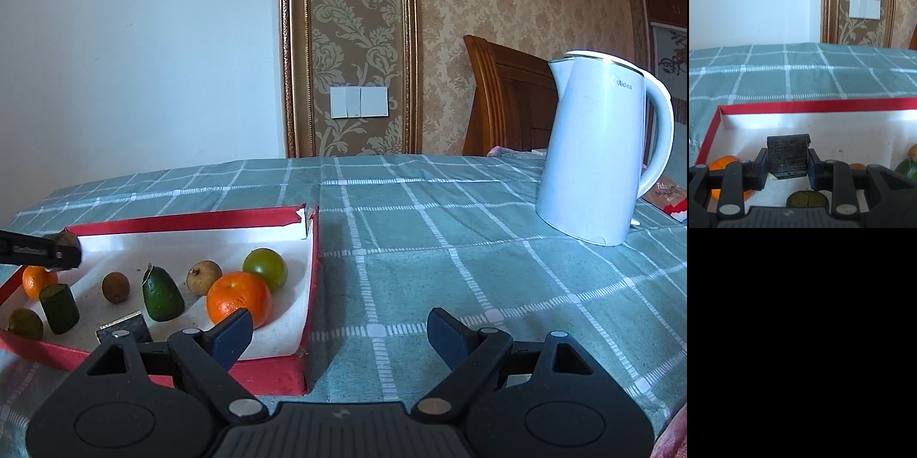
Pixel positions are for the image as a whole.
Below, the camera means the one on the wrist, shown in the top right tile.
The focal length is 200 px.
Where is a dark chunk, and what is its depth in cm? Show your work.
Location: (788, 149)
Endpoints: (787, 135), (790, 178)
Apparent size = √((790 − 787)² + (178 − 135)²) = 43 px
True size ≈ 3.0 cm
Depth = focal length × true size ÷ apparent size = 200 × 3.0 ÷ 43 = 14.0 cm
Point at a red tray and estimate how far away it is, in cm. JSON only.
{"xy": [820, 106], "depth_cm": 23.9}
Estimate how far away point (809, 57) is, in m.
0.453
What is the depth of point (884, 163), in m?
0.193
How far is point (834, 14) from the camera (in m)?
0.705
